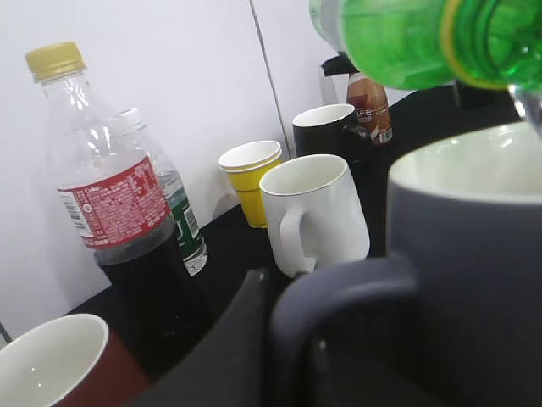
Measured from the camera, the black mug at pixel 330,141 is 523 mm away.
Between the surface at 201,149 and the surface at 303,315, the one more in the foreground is the surface at 303,315.
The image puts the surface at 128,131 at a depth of 280 mm.
